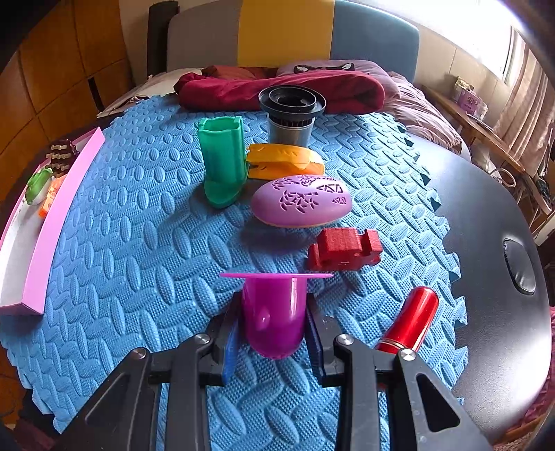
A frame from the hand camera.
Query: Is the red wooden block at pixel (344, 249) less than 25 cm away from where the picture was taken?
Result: yes
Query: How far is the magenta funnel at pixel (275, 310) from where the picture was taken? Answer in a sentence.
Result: Seen from the camera, the magenta funnel at pixel (275, 310) lies at a depth of 9.4 cm.
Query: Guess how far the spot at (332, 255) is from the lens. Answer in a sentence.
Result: In this image, the depth of the spot at (332, 255) is roughly 12.0 cm.
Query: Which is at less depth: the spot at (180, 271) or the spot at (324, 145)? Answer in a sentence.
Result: Of the spot at (180, 271) and the spot at (324, 145), the one in front from the camera's view is the spot at (180, 271).
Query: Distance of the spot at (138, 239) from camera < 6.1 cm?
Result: no
